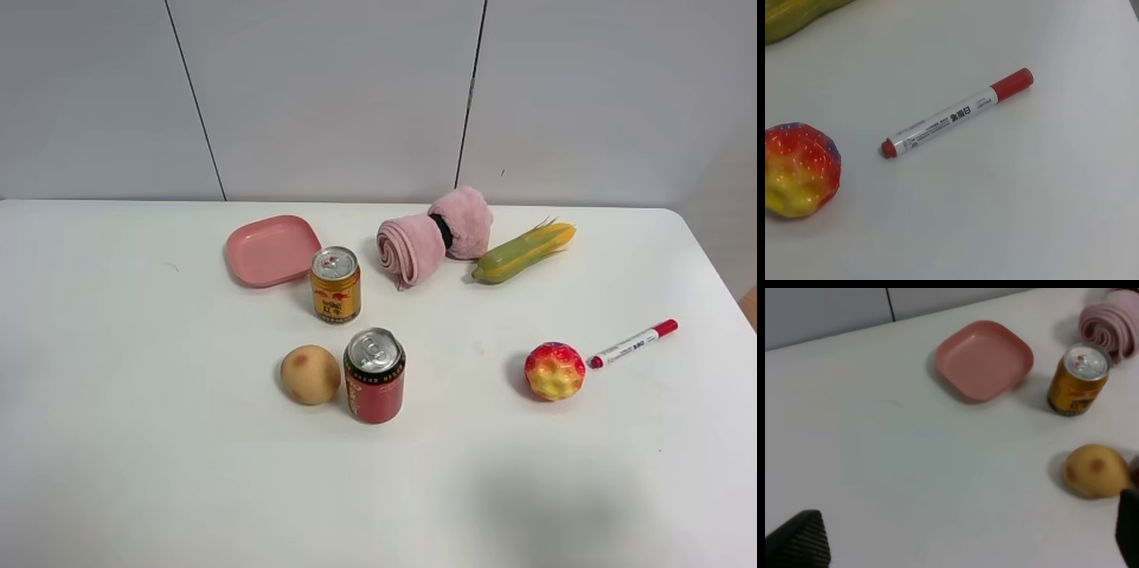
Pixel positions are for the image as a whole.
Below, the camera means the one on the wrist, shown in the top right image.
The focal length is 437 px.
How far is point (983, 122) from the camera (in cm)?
43.7
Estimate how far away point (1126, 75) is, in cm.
47.8
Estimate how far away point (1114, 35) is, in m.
0.525
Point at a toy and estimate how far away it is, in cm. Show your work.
Position in the image: (795, 170)
Edges: (793, 123), (793, 218)
Apparent span = 218 - 123 = 95 px
True span ≈ 7.8 cm
Distance = focal length × true span / apparent span = 437 × 7.8 / 95 = 35.9 cm
